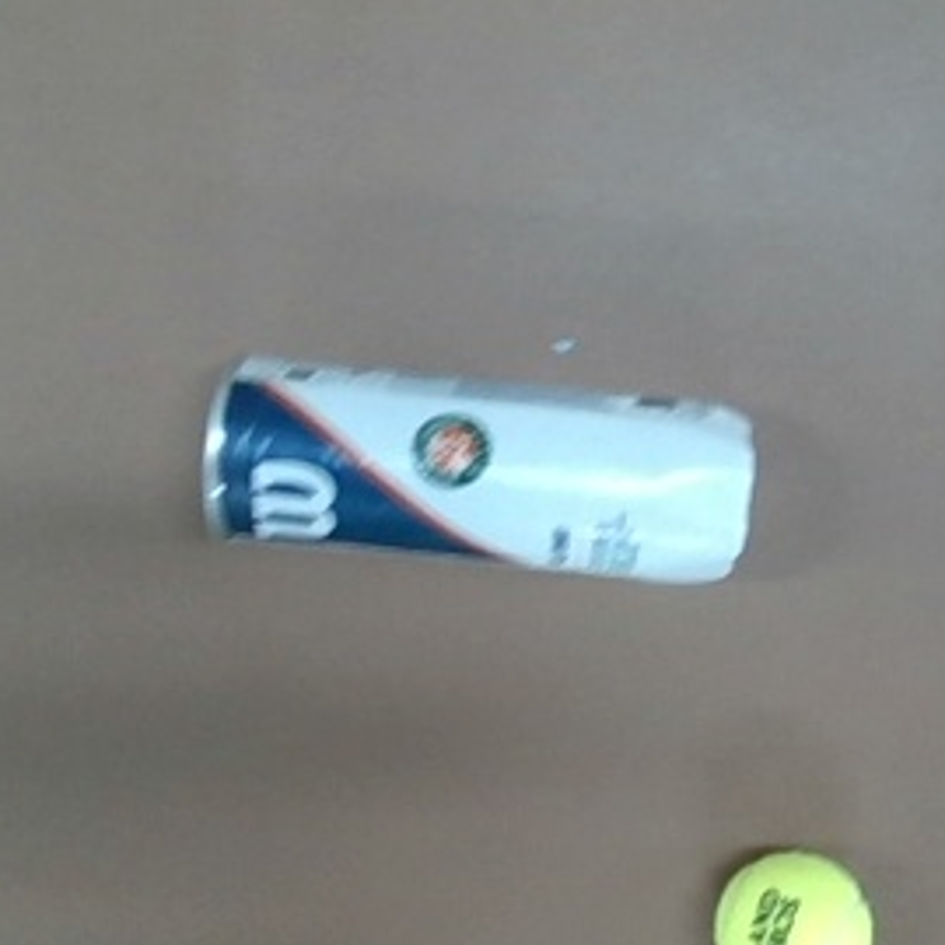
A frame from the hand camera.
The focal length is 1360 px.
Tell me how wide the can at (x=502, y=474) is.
0.070 meters

